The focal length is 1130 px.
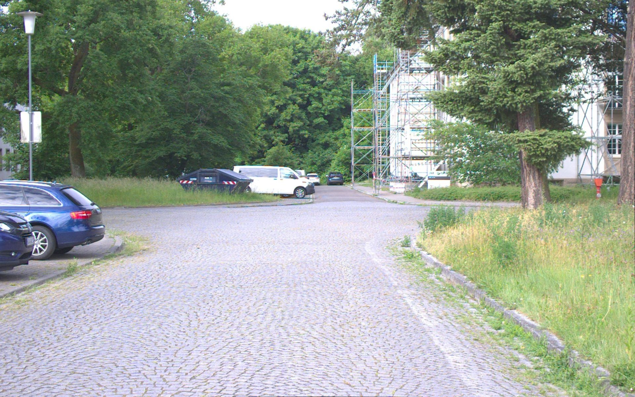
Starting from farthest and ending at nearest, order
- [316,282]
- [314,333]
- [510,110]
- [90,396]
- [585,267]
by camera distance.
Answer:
[510,110], [316,282], [585,267], [314,333], [90,396]

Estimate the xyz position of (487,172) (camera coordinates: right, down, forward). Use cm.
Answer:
(961, -123, 6315)

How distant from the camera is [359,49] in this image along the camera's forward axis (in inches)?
1237

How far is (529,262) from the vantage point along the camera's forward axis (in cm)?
1462

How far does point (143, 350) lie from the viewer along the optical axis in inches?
381

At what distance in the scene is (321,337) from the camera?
10.6 meters

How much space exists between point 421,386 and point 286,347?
183 cm

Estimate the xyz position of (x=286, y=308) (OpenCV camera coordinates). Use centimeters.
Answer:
(-33, 128, 1283)

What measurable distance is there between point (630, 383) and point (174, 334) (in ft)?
14.7

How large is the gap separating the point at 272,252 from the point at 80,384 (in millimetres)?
14190

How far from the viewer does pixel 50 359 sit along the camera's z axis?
924cm

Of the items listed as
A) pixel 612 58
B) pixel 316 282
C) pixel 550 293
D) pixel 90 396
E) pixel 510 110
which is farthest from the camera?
pixel 612 58

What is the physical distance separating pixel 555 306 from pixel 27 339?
17.7ft

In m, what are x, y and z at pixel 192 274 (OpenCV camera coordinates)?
(-1.86, 1.20, 17.17)

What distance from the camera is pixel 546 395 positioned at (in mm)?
8399

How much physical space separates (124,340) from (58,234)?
1107cm

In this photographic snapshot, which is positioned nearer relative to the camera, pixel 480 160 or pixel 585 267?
pixel 585 267

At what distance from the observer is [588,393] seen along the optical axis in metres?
8.39

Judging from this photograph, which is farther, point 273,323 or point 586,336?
point 273,323

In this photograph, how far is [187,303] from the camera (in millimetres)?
13172

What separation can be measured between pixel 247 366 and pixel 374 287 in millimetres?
6826

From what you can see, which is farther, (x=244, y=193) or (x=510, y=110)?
(x=244, y=193)

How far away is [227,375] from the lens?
8424 mm
